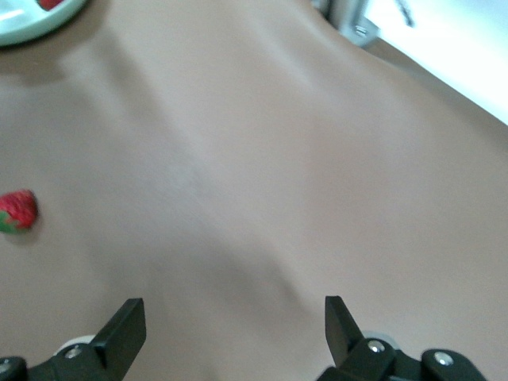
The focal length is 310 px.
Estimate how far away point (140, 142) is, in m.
0.267
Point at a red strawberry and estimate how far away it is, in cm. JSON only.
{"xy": [18, 205], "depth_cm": 23.8}
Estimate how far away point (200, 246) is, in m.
0.232
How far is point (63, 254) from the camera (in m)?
0.231
